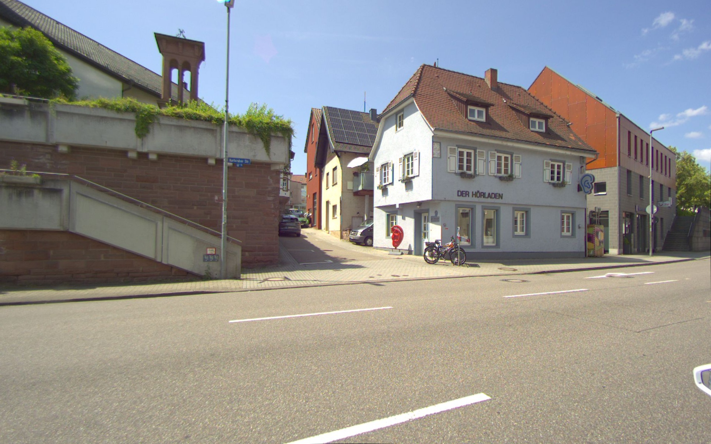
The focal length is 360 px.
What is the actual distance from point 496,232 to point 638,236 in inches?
797

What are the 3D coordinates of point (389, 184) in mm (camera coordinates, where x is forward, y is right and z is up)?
(20490, 1739, 2156)

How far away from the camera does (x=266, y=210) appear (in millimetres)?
14479

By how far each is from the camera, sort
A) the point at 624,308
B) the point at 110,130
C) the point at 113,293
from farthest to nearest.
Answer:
the point at 110,130, the point at 113,293, the point at 624,308

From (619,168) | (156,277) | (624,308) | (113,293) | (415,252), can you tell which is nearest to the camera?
(624,308)

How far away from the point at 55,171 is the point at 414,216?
14674mm

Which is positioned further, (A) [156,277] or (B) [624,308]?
(A) [156,277]

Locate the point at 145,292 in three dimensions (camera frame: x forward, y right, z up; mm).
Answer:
(8705, -5072, -1567)

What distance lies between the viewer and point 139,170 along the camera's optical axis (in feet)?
41.8

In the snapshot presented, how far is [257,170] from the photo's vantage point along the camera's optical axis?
564 inches

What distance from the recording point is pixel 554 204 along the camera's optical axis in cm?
1992

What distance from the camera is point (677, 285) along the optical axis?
9578 mm

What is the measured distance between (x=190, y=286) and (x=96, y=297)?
2.01 m

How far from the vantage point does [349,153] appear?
2878 cm

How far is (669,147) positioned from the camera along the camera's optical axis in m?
42.0

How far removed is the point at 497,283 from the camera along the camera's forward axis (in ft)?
34.2

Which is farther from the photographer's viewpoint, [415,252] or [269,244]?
[415,252]

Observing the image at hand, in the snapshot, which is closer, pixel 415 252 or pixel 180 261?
pixel 180 261

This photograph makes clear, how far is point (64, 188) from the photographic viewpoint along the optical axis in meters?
9.62

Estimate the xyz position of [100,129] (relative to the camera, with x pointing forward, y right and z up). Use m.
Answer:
(11.96, -8.46, 3.01)

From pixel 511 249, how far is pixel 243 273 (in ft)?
44.1

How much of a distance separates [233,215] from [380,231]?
9.90 metres

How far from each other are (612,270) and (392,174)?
11.0m
